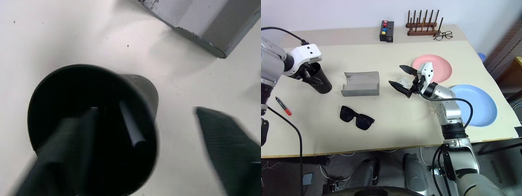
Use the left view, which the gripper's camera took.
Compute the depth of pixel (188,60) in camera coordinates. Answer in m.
0.184 metres
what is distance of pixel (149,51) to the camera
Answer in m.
0.195 metres
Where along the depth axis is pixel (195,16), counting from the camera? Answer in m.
0.173 metres
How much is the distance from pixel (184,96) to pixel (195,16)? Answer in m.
0.089 metres
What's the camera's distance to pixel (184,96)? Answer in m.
0.193 metres
